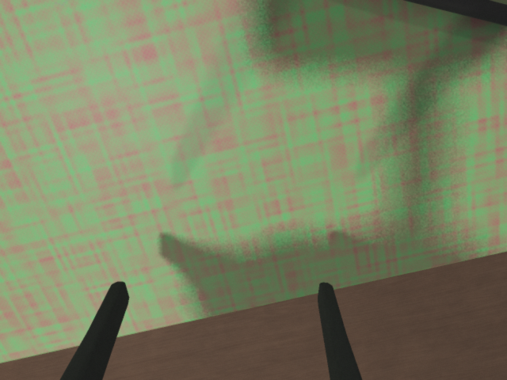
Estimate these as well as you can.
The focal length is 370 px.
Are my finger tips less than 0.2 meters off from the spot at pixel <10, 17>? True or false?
true
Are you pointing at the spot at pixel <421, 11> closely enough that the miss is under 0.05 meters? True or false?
false
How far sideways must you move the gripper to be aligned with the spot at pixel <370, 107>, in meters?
Maybe 0.047 meters to the right.
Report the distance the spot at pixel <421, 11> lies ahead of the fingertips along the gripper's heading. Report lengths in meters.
The spot at pixel <421, 11> is 0.047 meters ahead.
